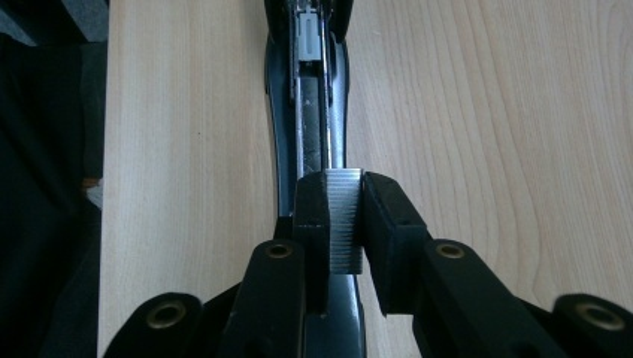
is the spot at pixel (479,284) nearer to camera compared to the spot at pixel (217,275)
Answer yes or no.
Yes
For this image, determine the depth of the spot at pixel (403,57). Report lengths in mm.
Approximately 219 mm
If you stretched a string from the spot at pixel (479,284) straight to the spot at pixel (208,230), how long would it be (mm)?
Approximately 160 mm
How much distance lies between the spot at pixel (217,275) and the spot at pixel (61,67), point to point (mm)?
Approximately 250 mm
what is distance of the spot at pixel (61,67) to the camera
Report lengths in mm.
Approximately 286 mm
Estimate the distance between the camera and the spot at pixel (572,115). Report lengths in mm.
Approximately 215 mm
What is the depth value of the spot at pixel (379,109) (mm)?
Approximately 211 mm
